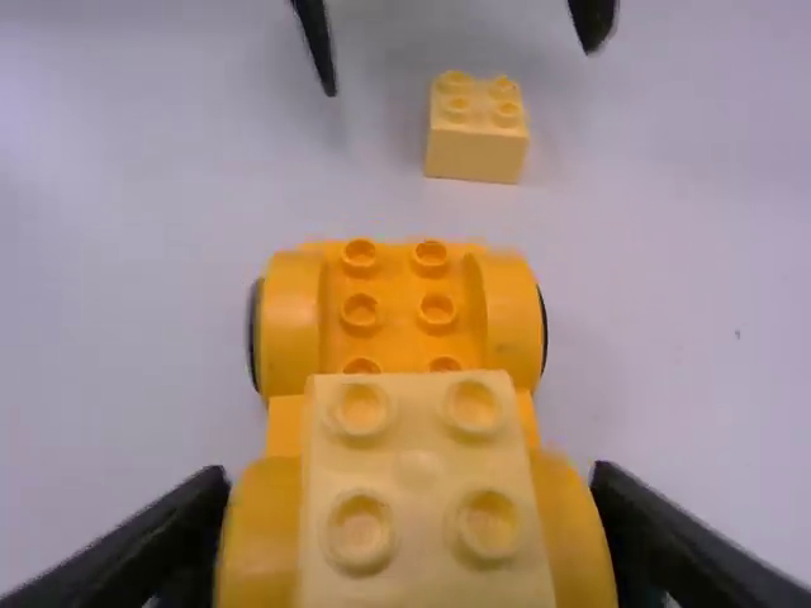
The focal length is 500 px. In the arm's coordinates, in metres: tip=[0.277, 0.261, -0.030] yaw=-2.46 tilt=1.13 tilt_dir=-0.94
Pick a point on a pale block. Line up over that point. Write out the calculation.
Pale block: pixel (425, 487)
Spot straight below the gripper: (410, 492)
Gap right in the picture ≈ -0.001 m
Gap up in the picture ≈ -0.009 m
Picture right, in the arm's axes = (cos(yaw), sin(yaw)) = (cos(-2.46), sin(-2.46)) = (-0.777, -0.630)
Picture up, in the arm's axes = (-sin(yaw), cos(yaw)) = (0.630, -0.777)
Move = gap right · picture right + gap up · picture up = -0.001 · (-0.777, -0.630) + (-0.009) · (0.630, -0.777) = (-0.005, 0.008) m
Goal = tip + move = (0.277, 0.261) + (-0.005, 0.008) = (0.272, 0.269) m
Distance to move = √((-0.005)² + 0.008²) = 0.009 m
Lined up before moving (within 0.02 m)? 0.009 < 0.02, so yes
